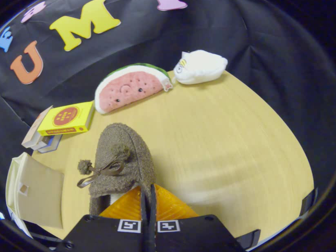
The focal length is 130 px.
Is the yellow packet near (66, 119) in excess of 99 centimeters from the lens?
No
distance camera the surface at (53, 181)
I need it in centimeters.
The camera is 25.6 centimeters from the surface at (53, 181).
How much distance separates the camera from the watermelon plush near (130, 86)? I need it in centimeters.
43.1 centimeters from the camera.
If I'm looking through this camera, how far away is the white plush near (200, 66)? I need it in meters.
About 0.400 meters.
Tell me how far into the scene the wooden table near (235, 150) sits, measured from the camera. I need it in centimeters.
About 25.9 centimeters from the camera.
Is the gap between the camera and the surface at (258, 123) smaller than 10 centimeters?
No
